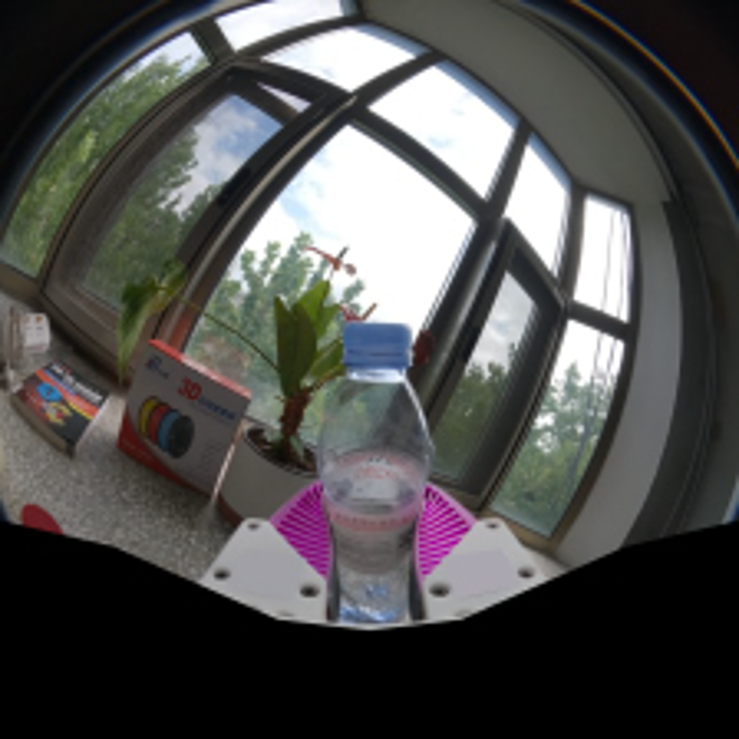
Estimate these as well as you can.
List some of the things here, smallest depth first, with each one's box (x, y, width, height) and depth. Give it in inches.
1. red round object: [148, 402, 24, 43], 14.8 in
2. white plant pot: [218, 435, 99, 90], 15.2 in
3. green potted plant: [119, 247, 254, 271], 15.3 in
4. white 3D filament box: [119, 340, 132, 155], 15.4 in

